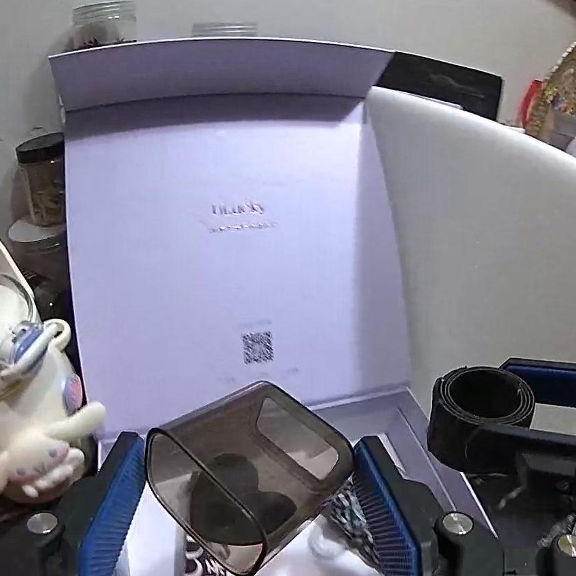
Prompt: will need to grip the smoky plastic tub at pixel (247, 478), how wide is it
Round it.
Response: about 5 cm

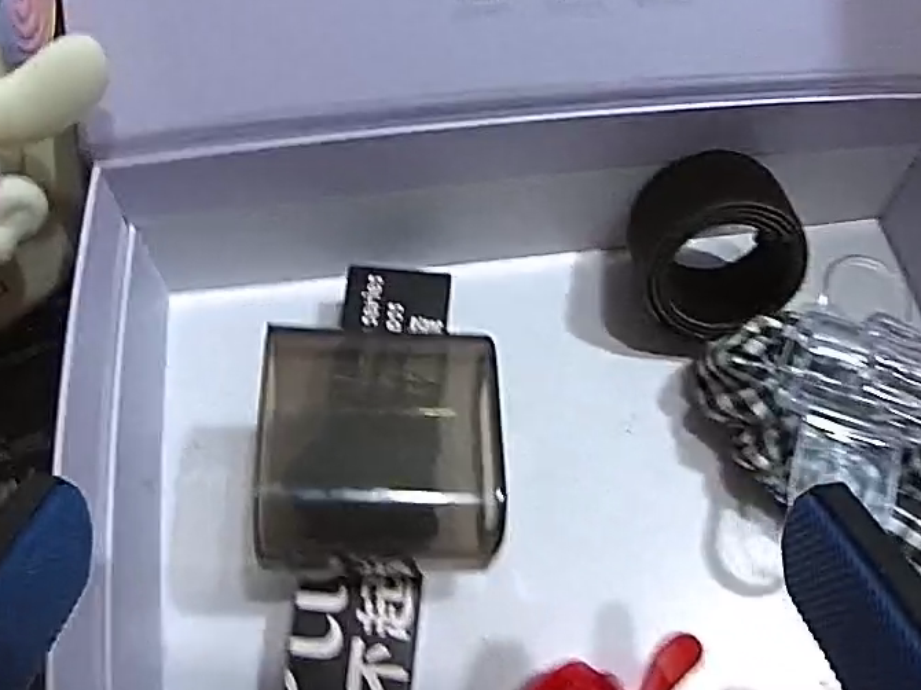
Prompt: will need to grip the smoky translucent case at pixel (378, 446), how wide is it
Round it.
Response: about 4 cm

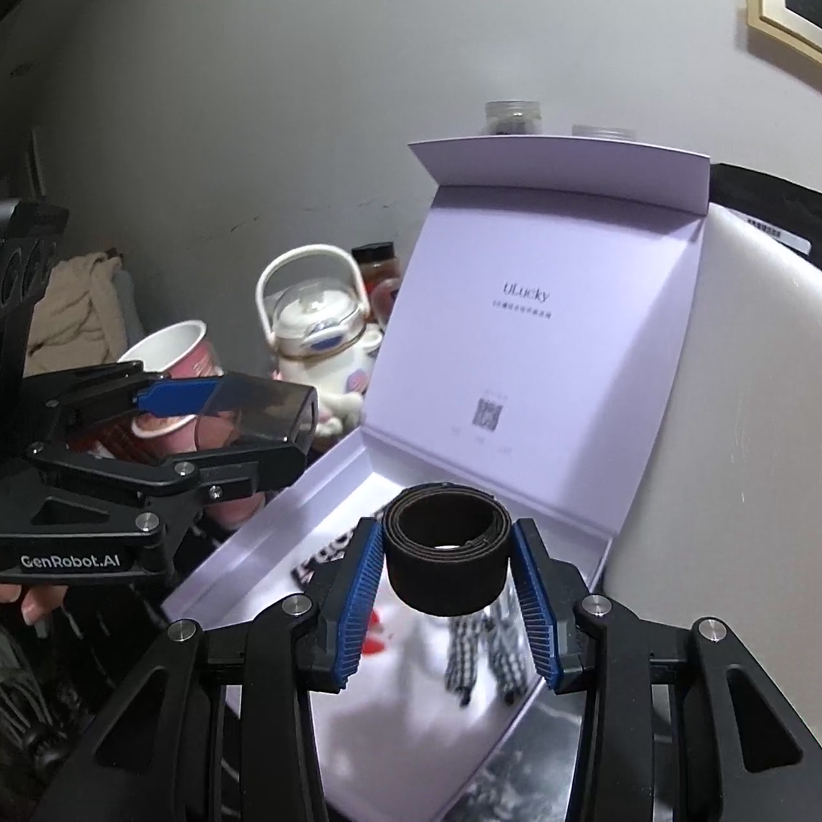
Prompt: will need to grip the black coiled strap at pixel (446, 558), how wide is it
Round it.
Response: about 4 cm

